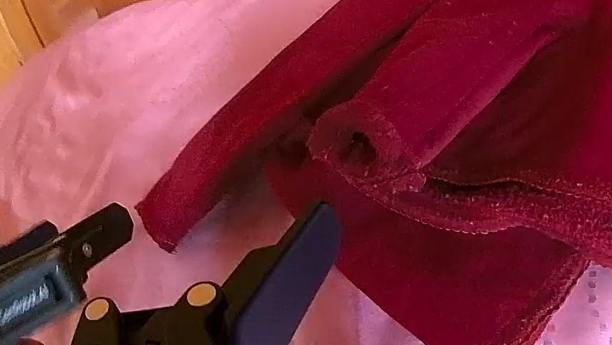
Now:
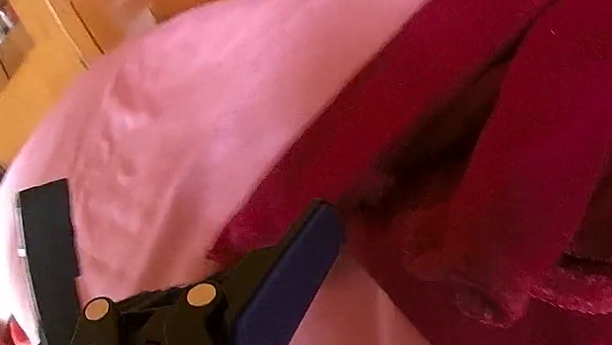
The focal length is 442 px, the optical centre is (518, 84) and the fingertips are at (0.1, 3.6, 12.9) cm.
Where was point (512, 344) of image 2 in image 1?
[403, 267]
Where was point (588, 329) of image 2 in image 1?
[470, 247]
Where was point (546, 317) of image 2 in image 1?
[433, 242]
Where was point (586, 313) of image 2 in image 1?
[468, 233]
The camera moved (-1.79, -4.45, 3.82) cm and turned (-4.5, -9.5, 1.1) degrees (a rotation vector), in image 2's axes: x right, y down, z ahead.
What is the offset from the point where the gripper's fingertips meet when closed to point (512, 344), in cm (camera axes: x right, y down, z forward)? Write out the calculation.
Match in image 1: (403, 267)
Lens distortion: too large to triangulate
Estimated depth ≈ 17.3 cm
Right of the camera ≈ -0.2 cm
Down from the camera ≈ 11.6 cm
Offset = (right, down, depth) - fingertips = (-0.2, 11.6, 17.3) - (0.1, 3.6, 12.9) = (-0.3, 8.0, 4.4) cm
Would closing now pinch that exact spot? no
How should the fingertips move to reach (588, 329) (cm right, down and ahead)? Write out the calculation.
Match in image 1: (470, 247)
Lens distortion: too large to triangulate
Estimated depth ≈ 17.0 cm
Right of the camera ≈ 3.0 cm
Down from the camera ≈ 10.7 cm
Offset = (right, down, depth) - fingertips = (3.0, 10.7, 17.0) - (0.1, 3.6, 12.9) = (2.9, 7.1, 4.1) cm
Would closing now pinch that exact spot? no
